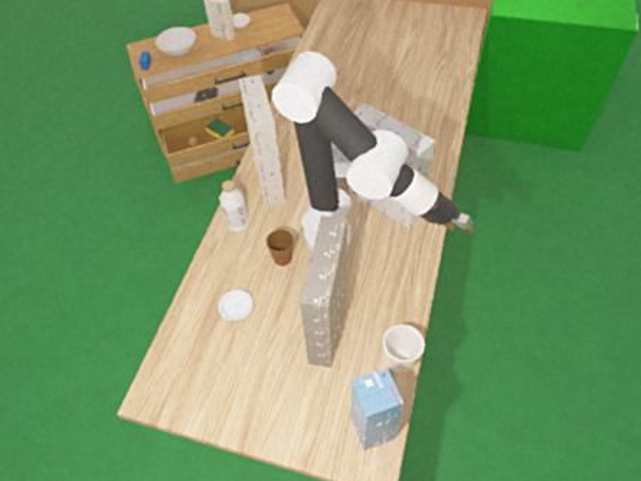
Which would the camera see as farther away: the cup at (281, 242) or pixel (405, 333)?
(A) the cup at (281, 242)
(B) pixel (405, 333)
(A)

From the camera, how far is the box at (262, 140)?
(A) 1.36 meters
(B) 2.37 meters
(A)

Measure the straight-line distance from the box at (262, 140) to pixel (405, 333).
(A) 0.57 meters
(B) 0.89 meters
(C) 0.36 meters
(D) 0.23 meters
(A)

How far back from the lens is pixel (608, 169)?
(A) 4.89 meters
(B) 2.45 meters
(C) 1.23 meters
(B)

I'd like to know which is nearer the camera: the bottle at (234, 206) or pixel (310, 144).
(A) the bottle at (234, 206)
(B) pixel (310, 144)
(B)

Compute the depth of pixel (290, 254) in camera coordinates.
(A) 0.51 meters
(B) 0.85 meters
(C) 1.41 meters
(C)

